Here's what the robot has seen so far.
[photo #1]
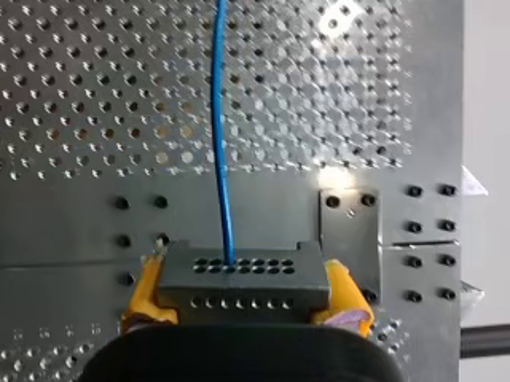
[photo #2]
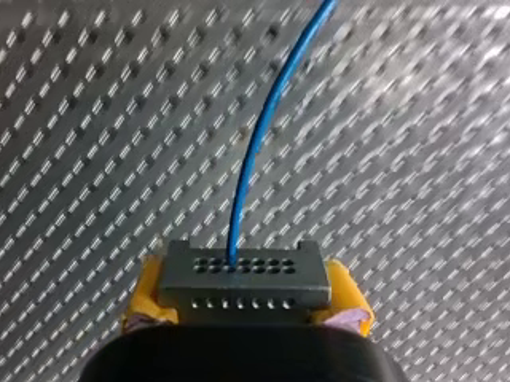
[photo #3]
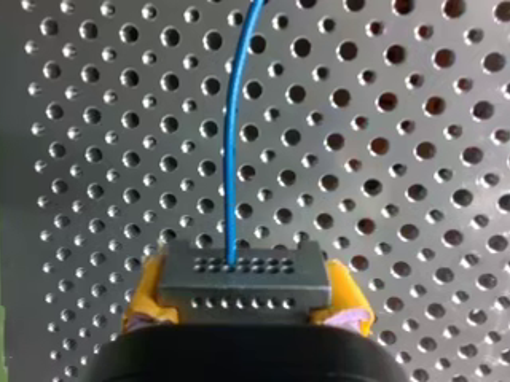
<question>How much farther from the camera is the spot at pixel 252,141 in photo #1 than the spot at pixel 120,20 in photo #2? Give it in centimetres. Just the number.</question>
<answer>12.7</answer>
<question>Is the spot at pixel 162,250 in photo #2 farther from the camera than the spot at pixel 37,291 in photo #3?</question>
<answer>Yep.</answer>
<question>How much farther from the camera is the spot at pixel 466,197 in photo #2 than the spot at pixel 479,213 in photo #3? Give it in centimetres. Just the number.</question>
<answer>9.3</answer>
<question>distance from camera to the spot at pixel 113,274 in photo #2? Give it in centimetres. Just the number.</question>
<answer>34.3</answer>
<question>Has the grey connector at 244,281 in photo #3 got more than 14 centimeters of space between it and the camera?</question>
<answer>Nope.</answer>
